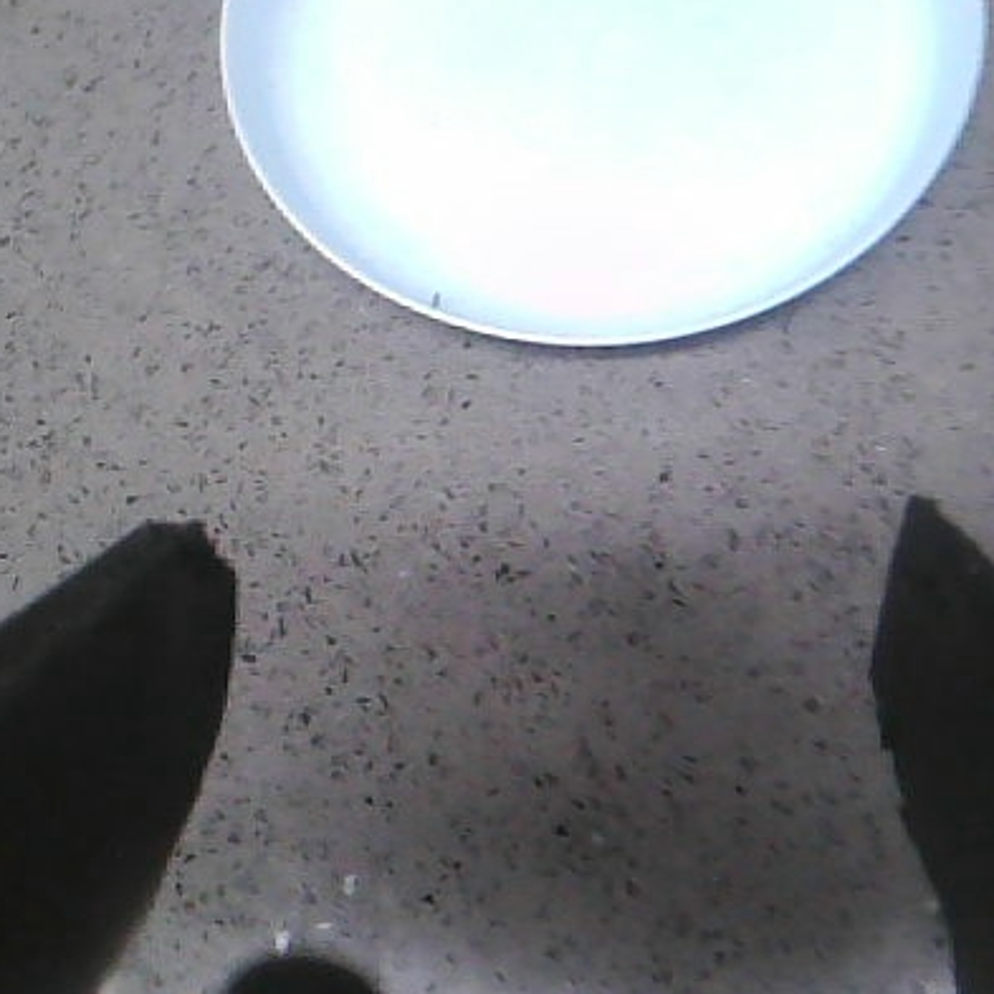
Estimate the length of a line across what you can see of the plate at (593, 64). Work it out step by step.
Real size: about 18.2 cm
Edge pixels: (223, 65), (980, 65)
Size in the image = 980 - 223 = 757 px
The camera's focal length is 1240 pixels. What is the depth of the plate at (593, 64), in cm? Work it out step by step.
Depth = focal length * real size / size in the image = 1240 * 18.2 / 757 = 29.8 cm
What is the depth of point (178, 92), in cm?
33.1
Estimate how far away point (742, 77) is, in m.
0.317
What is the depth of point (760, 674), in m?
0.254
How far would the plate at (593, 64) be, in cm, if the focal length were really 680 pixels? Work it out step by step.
Depth = focal length * real size / size in the image = 680 * 18.2 / 757 = 16.3 cm
